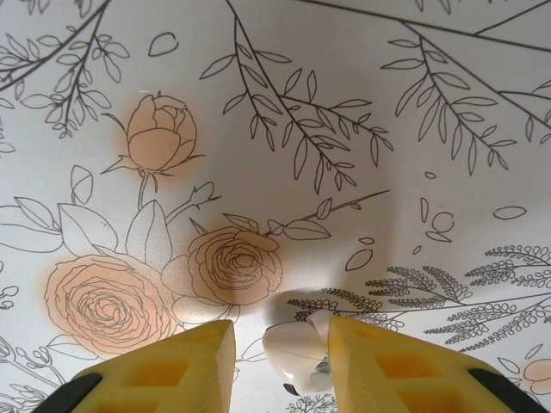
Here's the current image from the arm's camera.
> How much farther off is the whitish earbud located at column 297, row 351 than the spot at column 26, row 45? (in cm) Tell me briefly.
2.2 centimetres, approximately.
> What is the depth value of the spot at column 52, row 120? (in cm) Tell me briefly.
About 7.7 centimetres from the camera.
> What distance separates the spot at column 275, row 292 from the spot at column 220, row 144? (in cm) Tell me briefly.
4.5 centimetres or so.
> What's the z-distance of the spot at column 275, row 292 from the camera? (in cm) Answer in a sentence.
It's about 9.6 centimetres away.
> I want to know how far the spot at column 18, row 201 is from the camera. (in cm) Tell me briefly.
Close to 8.6 centimetres.
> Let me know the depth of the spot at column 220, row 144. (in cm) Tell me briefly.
Maybe 7.9 centimetres.
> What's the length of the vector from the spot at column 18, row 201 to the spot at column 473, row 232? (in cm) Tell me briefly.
Roughly 11.9 centimetres in a straight line.
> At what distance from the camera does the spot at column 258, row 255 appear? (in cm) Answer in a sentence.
The camera is 9.1 centimetres from the spot at column 258, row 255.
